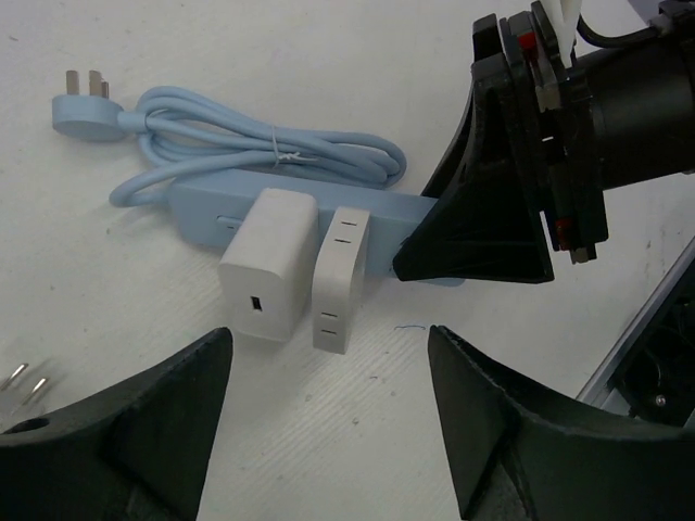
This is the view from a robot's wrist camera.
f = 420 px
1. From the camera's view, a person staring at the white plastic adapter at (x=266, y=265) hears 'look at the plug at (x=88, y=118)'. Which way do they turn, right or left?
left
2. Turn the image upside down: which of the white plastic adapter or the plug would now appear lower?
the plug
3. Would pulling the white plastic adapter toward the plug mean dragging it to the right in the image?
no
